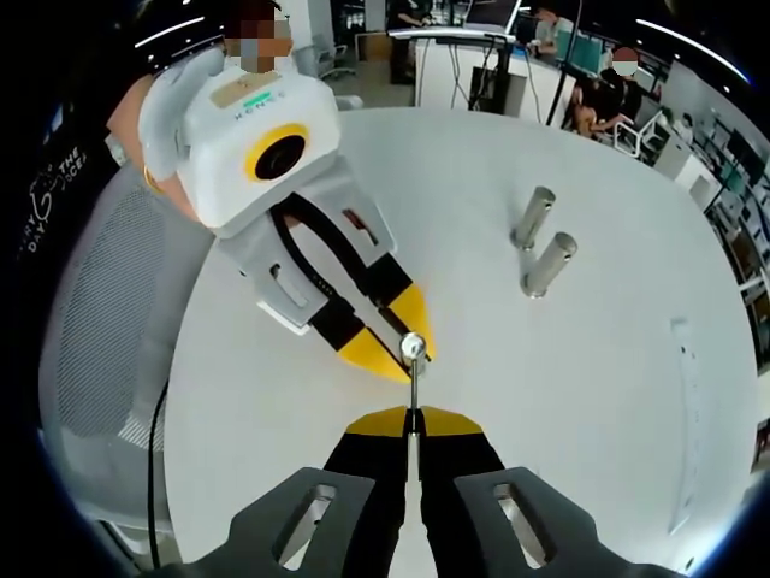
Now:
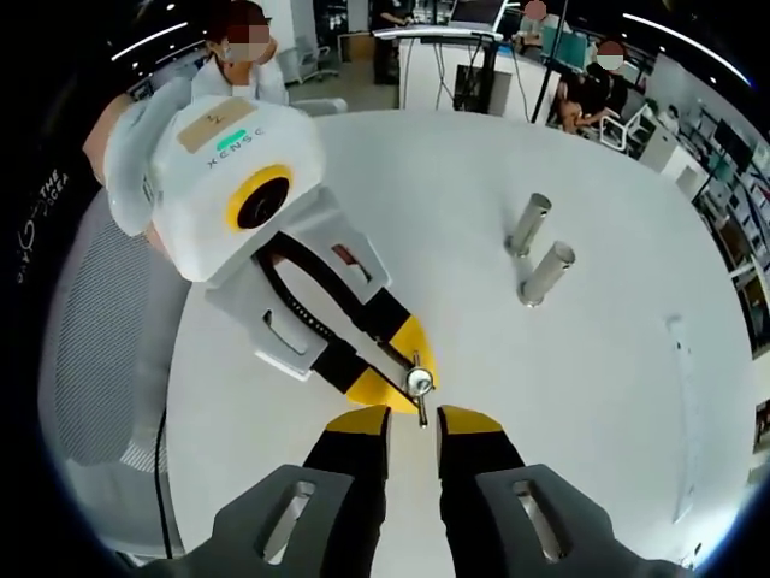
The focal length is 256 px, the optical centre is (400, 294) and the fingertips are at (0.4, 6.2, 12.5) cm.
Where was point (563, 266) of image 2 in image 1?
[565, 255]
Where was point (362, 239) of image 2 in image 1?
[371, 204]
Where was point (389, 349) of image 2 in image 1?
[387, 314]
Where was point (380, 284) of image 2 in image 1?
[386, 250]
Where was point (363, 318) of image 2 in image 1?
[366, 281]
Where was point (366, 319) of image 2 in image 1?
[368, 282]
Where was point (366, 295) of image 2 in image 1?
[371, 258]
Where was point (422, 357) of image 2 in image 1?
[419, 325]
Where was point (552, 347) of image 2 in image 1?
[554, 340]
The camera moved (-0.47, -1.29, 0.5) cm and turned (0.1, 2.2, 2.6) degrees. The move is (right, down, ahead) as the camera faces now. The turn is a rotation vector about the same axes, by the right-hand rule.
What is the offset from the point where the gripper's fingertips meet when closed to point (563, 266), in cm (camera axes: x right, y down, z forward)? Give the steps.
Same point in image 1: (565, 255)
Lens distortion: too large to triangulate
Depth: about 15.2 cm
Right of the camera: about 11.3 cm
Down from the camera: about -2.0 cm
Offset = (right, down, depth) - fingertips = (11.3, -2.0, 15.2) - (0.4, 6.2, 12.5) = (10.9, -8.2, 2.7) cm
Would closing now pinch that exact spot? no
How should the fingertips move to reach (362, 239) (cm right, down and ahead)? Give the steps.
Same point in image 1: (371, 204)
Lens distortion: too large to triangulate
Depth: about 13.4 cm
Right of the camera = (x - centre x) * depth / focal length = (362 - 400) * 13.4 / 256 = -2.0 cm
Down from the camera = (y - centre y) * depth / focal length = (239 - 294) * 13.4 / 256 = -2.9 cm
Offset = (right, down, depth) - fingertips = (-2.0, -2.9, 13.4) - (0.4, 6.2, 12.5) = (-2.4, -9.1, 0.9) cm
Would closing now pinch that exact spot? no
